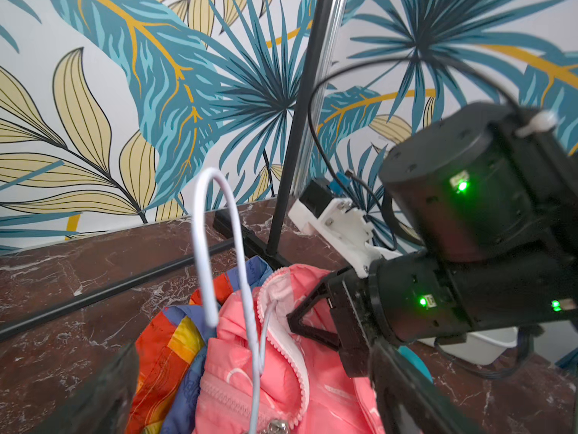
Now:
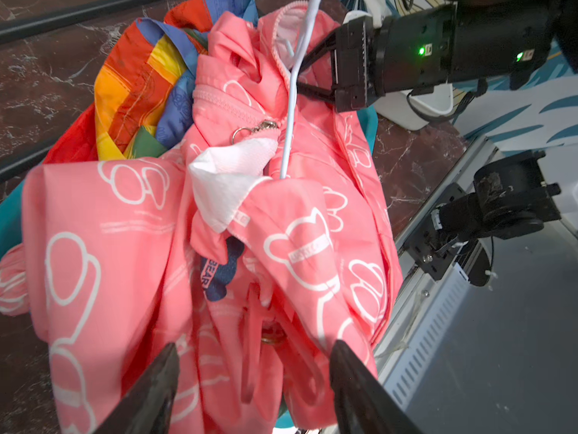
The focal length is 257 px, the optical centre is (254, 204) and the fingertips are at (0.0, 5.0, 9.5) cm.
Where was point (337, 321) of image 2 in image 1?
out of view
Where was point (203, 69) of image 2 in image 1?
[210, 355]
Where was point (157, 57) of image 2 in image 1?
[179, 336]
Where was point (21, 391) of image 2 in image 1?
out of view
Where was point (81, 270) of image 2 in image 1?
out of view
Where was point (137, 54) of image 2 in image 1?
[159, 339]
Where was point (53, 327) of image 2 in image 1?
out of view
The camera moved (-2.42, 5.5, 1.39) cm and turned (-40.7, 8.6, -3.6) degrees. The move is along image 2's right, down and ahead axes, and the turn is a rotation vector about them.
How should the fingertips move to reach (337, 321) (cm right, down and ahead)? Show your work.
Match in image 1: out of view, so can't triangulate
Depth by eye ≈ 8.9 cm
Right of the camera ≈ 2.9 cm
Down from the camera ≈ 3.8 cm
From the fingertips = (right, down, depth) − fingertips = (2.9, 3.8, 8.9) − (0.0, 5.0, 9.5) = (2.9, -1.2, -0.6) cm
Would the fingertips close on that exact spot? maybe
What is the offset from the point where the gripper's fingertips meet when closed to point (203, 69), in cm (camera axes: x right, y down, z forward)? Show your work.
Match in image 1: (210, 355)
Lens distortion: small, but non-square pixels can throw off triangulation
Depth by eye ≈ 21.3 cm
Right of the camera ≈ -4.2 cm
Down from the camera ≈ -10.5 cm
From the fingertips = (right, down, depth) − fingertips = (-4.2, -10.5, 21.3) − (0.0, 5.0, 9.5) = (-4.2, -15.5, 11.8) cm
Would the fingertips close on that exact spot? no
